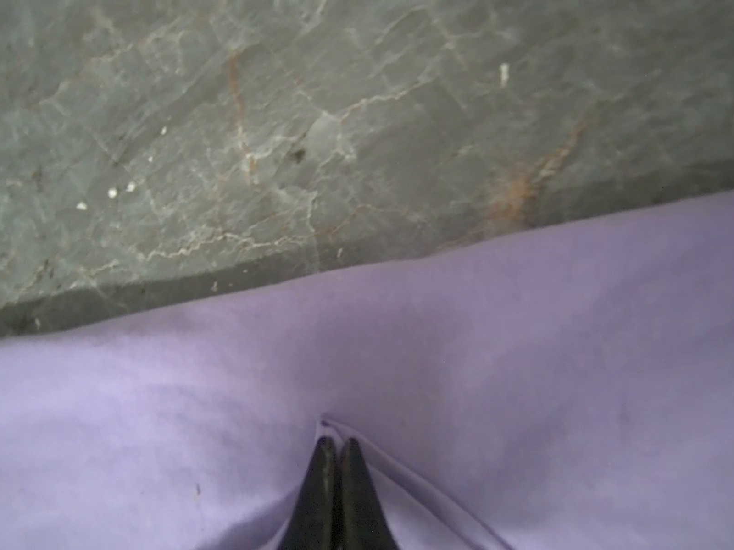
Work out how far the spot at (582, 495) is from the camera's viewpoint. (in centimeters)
9.5

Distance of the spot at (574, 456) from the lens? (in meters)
0.095

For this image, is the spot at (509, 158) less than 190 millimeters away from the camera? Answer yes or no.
yes

